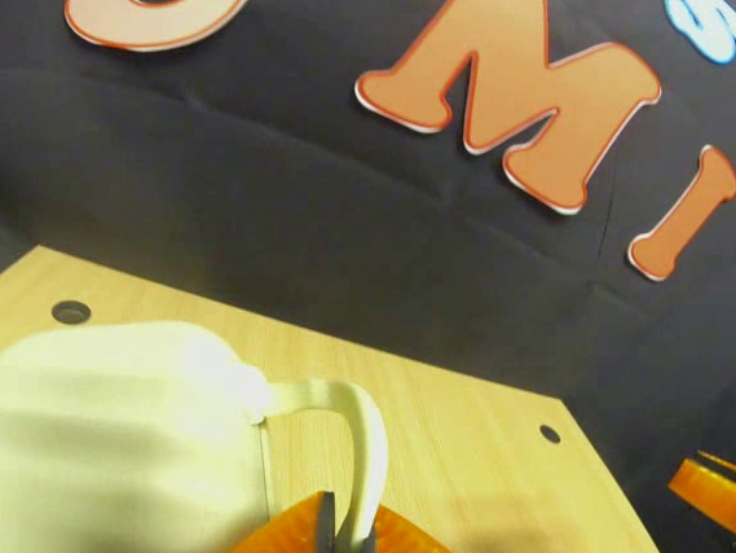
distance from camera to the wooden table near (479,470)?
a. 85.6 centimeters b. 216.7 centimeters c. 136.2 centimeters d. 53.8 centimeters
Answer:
d
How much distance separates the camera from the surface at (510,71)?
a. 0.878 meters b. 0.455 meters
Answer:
b
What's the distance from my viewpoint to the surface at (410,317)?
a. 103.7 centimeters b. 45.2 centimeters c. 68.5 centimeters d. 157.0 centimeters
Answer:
c
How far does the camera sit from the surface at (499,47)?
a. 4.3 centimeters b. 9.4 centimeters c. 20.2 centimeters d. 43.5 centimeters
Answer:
d
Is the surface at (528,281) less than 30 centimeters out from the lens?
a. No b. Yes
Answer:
a
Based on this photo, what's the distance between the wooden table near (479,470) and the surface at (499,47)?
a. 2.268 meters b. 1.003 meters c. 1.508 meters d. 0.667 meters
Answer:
d
